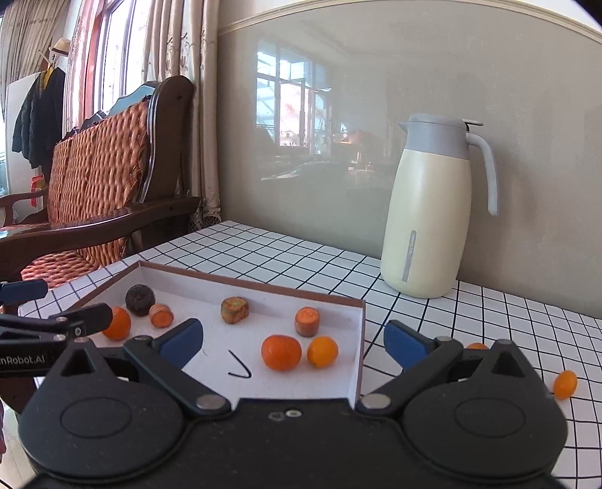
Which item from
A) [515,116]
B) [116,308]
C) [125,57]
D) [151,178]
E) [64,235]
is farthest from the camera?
[125,57]

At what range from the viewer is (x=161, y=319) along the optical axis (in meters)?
0.306

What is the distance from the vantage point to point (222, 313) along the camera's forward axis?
0.331m

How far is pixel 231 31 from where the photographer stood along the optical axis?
0.566 m

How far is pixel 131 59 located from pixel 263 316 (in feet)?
5.175

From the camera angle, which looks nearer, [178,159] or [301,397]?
[301,397]

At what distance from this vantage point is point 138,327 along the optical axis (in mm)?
308

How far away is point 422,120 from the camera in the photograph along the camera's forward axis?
1.071ft

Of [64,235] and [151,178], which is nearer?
[64,235]

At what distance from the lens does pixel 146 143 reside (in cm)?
60.4

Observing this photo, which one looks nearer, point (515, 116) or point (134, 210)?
point (515, 116)

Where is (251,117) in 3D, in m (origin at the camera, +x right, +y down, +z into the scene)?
(-0.104, -0.345, 0.630)

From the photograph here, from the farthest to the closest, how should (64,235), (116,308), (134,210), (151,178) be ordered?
(151,178) → (134,210) → (64,235) → (116,308)

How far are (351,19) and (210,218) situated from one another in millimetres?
623

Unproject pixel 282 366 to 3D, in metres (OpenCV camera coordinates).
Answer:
(-0.011, 0.107, 0.258)

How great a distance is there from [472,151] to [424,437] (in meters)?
0.499

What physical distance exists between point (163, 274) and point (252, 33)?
0.621 meters

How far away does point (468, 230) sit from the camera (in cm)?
44.2

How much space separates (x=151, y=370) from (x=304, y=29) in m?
0.679

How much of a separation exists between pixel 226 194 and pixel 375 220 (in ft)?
1.386

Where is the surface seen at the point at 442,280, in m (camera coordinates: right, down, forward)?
(0.223, 0.036, 0.380)

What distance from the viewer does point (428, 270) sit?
0.374 m

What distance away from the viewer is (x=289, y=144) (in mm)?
601
